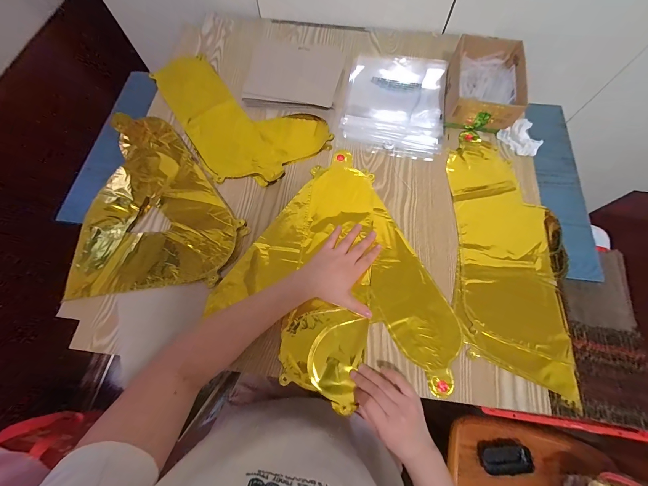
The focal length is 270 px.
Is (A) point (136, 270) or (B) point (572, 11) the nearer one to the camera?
(A) point (136, 270)

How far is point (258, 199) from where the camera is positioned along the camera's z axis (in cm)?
51.5

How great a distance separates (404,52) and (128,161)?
2.160 feet

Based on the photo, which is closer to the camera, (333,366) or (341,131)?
(333,366)

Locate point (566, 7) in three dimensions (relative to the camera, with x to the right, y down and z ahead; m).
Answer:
(0.604, -0.587, 0.680)

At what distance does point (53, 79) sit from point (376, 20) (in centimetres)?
90.8

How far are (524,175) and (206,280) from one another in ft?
2.021

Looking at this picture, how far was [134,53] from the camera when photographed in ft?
3.114

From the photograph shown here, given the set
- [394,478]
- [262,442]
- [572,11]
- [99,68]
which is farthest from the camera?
[99,68]

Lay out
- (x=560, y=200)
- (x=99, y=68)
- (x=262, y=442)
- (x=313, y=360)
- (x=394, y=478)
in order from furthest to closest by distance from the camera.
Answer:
(x=99, y=68), (x=560, y=200), (x=394, y=478), (x=313, y=360), (x=262, y=442)

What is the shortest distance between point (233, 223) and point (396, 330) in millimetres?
330

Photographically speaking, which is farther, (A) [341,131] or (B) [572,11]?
(B) [572,11]

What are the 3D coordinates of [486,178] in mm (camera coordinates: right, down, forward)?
(308, -122, 519)

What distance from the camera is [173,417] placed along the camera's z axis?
0.295 meters

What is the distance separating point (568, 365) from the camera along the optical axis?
0.406m

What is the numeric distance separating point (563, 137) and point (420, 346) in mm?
538

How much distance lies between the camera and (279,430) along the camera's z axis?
0.369 metres

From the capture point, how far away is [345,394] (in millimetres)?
391

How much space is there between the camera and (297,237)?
1.579ft

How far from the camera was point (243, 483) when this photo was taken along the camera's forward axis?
0.844 ft

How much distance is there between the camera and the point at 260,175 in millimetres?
532

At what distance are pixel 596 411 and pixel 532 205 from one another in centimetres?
48.4

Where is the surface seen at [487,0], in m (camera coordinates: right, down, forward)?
(0.345, -0.512, 0.577)
